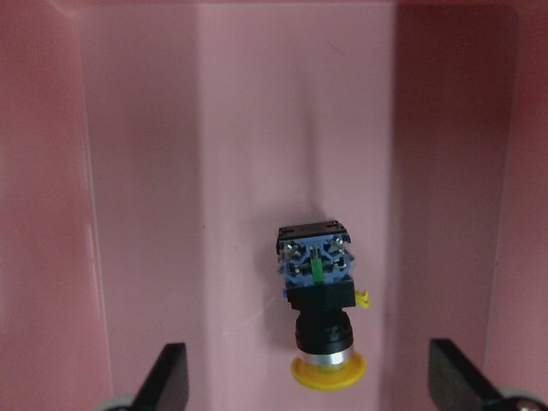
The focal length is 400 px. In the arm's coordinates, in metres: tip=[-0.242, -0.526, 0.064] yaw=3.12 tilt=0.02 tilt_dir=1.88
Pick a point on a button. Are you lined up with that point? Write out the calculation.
Button: pixel (316, 300)
Where the gripper would land: (300, 317)
Offset right in the picture ≈ 0.007 m
Offset up in the picture ≈ 0.009 m
Picture right, in the arm's axes = (cos(yaw), sin(yaw)) = (cos(3.12), sin(3.12)) = (-1.000, 0.022)
Picture up, in the arm's axes = (-sin(yaw), cos(yaw)) = (-0.022, -1.000)
Move = offset right × picture right + offset up × picture up = 0.007 × (-1.000, 0.022) + 0.009 × (-0.022, -1.000) = (-0.007, -0.009) m
Target = tip + move = (-0.242, -0.526) + (-0.007, -0.009) = (-0.249, -0.535) m
Distance to move = √((-0.007)² + (-0.009)²) = 0.011 m
Lined up (within 0.02 m)? 0.011 < 0.02, so yes
